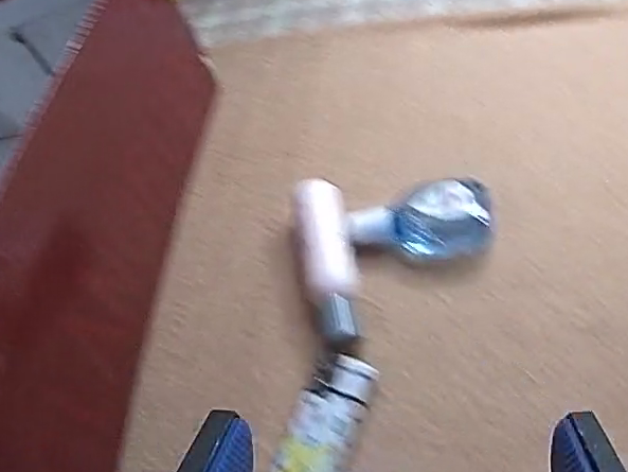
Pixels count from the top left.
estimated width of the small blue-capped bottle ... 0.029 m
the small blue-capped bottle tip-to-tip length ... 0.058 m
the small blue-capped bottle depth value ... 0.254 m
